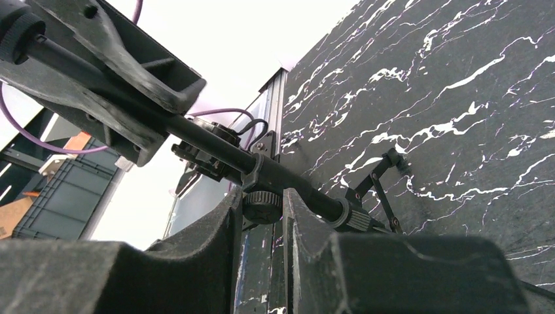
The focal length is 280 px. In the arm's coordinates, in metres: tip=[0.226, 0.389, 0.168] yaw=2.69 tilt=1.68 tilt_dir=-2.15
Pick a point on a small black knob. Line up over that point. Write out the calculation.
Small black knob: pixel (262, 209)
Spot straight below the gripper: (263, 193)
Error right in the picture ≈ -0.002 m
Error up in the picture ≈ -0.009 m
Picture right, in the arm's axes = (cos(yaw), sin(yaw)) = (cos(2.69), sin(2.69)) = (-0.900, 0.436)
Picture up, in the arm's axes = (-sin(yaw), cos(yaw)) = (-0.436, -0.900)
Move = error right × picture right + error up × picture up = -0.002 × (-0.900, 0.436) + (-0.009) × (-0.436, -0.900) = (0.006, 0.007) m
New position = tip + move = (0.226, 0.389) + (0.006, 0.007) = (0.232, 0.396) m
Distance to move = √(0.006² + 0.007²) = 0.009 m
Already lined up (within 0.02 m)? 0.009 < 0.02, so yes
